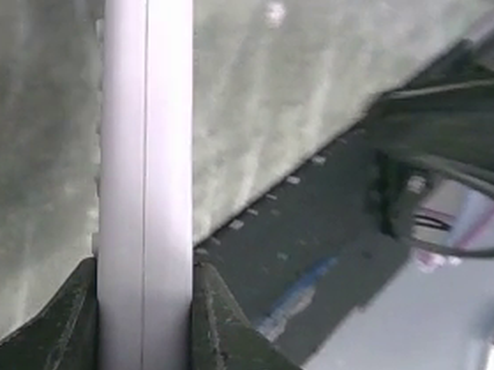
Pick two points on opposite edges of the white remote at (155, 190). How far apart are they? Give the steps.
True size ≈ 1.6 cm
Endpoints: (99, 190), (191, 191)
Size in pixels = √((191 − 99)² + (191 − 190)²) = 92 px
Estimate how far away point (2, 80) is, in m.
0.181
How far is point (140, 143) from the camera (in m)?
0.119
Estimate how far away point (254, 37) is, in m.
0.260
